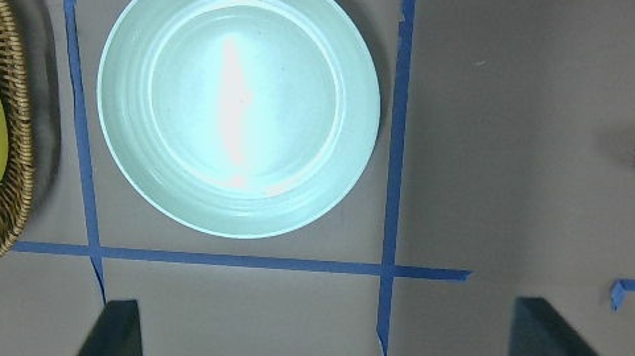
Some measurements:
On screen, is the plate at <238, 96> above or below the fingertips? The plate at <238, 96> appears above the fingertips in the 2D image.
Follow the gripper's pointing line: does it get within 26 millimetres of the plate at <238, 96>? Nope
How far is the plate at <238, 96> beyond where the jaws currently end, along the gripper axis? 0.291 metres along the approach axis.
